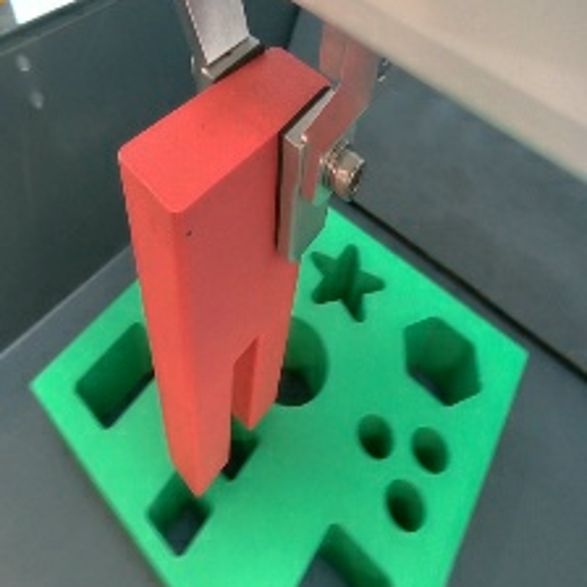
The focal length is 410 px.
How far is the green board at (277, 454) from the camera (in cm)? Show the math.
True span ≈ 23.9 cm
Edges: (143, 552), (472, 314)
Apparent span = √((472 - 143)² + (552 - 314)²) = 406 px
Depth = focal length · true span / apparent span = 410 · 23.9 / 406 = 24.1 cm
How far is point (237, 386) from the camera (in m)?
0.209
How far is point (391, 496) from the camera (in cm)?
23.3
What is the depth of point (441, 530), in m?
0.212
